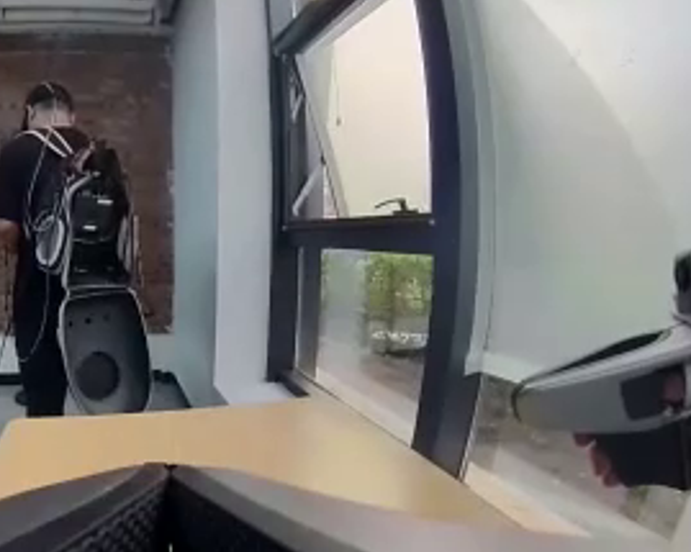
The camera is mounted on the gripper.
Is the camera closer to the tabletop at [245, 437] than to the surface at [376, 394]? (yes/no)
Yes
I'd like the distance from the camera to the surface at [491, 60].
928 mm
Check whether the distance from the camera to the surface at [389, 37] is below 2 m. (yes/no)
Yes
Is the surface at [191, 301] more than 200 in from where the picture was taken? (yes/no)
No
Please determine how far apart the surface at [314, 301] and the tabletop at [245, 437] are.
1233 mm
